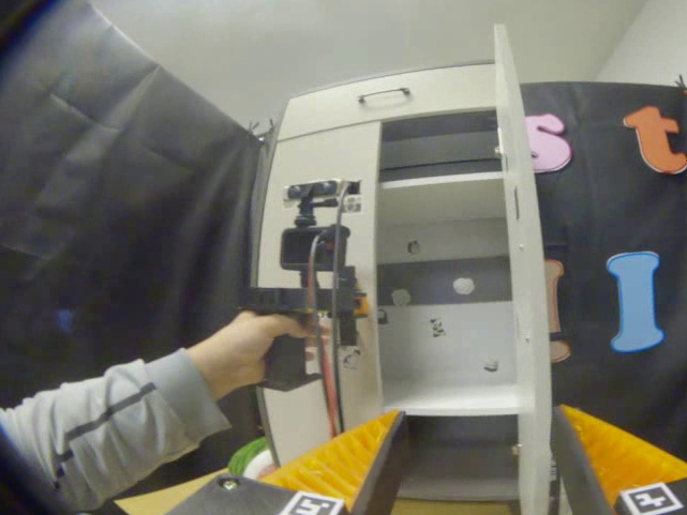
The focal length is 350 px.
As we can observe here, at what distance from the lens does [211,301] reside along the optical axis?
2.076ft

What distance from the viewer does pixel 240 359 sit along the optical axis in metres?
0.21

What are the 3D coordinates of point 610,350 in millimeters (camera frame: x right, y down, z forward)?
(379, 161, 371)

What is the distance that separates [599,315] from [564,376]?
0.392 ft

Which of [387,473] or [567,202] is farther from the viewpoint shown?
[567,202]

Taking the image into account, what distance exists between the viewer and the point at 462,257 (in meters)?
0.47

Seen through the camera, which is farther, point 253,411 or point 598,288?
point 253,411

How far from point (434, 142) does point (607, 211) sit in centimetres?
29.0

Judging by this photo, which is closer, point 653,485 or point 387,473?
point 653,485

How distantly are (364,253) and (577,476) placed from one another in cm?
28.0

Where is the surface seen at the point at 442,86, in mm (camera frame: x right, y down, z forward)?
(98, -233, 351)

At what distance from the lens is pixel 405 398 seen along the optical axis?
37.7cm

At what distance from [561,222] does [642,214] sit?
14.1cm

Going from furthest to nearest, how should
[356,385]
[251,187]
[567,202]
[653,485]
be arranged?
1. [251,187]
2. [567,202]
3. [356,385]
4. [653,485]

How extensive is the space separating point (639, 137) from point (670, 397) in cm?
52.0

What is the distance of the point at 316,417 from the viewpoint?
0.33 meters

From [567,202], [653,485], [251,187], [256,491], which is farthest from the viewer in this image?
[251,187]

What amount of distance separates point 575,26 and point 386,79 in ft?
3.93

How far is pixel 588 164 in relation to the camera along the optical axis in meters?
0.42

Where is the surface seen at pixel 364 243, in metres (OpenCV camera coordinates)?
(0.021, -0.015, 0.334)

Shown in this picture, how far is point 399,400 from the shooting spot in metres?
0.37

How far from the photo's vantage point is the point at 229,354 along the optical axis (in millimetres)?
212

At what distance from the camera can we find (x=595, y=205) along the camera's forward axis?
1.339 feet
